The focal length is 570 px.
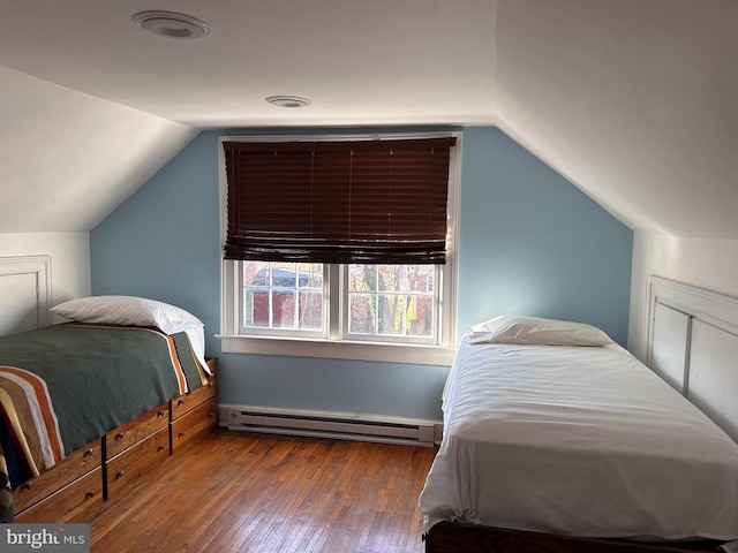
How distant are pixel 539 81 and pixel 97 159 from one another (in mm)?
2645

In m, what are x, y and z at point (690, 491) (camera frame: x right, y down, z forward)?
(0.96, 0.64, 1.70)

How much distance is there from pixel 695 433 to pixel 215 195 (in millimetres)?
3191

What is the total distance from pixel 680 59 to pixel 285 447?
3.26 m

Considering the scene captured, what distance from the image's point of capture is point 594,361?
2.79 metres

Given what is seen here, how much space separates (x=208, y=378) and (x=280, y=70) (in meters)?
2.31

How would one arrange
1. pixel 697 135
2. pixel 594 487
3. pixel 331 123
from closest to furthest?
1. pixel 697 135
2. pixel 594 487
3. pixel 331 123

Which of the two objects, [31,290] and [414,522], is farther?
[31,290]

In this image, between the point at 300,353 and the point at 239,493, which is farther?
the point at 300,353

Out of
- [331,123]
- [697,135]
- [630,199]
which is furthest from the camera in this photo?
[331,123]

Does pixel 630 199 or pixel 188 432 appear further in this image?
pixel 188 432

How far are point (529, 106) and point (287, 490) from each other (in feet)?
7.57

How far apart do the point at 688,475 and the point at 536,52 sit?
4.36 feet

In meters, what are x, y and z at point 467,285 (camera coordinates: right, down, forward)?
(0.64, 0.06, 3.68)

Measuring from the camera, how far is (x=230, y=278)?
4008 mm

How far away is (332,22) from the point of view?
1717 millimetres

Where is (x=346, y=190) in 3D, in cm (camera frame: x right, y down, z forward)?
(-15, -57, 375)

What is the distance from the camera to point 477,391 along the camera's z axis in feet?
7.48

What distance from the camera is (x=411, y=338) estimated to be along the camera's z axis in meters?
3.84

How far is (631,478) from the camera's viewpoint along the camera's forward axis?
1734 millimetres

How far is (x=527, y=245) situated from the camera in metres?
3.60

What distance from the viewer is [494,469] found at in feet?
5.98

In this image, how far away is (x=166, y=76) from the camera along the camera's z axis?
2.44m
